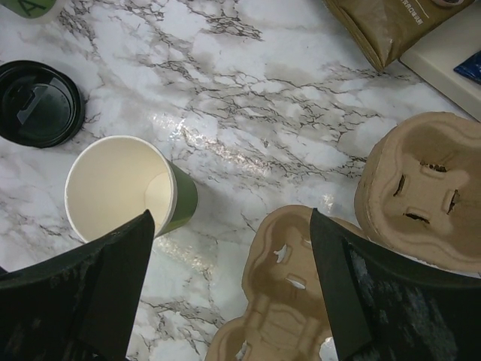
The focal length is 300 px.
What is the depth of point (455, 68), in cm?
26.7
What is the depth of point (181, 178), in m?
0.255
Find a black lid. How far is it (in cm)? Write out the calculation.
Location: (42, 105)
Endpoints: (42, 64), (42, 147)
Size in pixels = 147 - 64 = 83 px
Actual size ≈ 9.2 cm
Distance = focal length × actual size / size in pixels = 300 × 9.2 / 83 = 33.3 cm
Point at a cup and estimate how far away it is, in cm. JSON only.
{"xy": [121, 177], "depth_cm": 27.1}
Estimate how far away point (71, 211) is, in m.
0.223
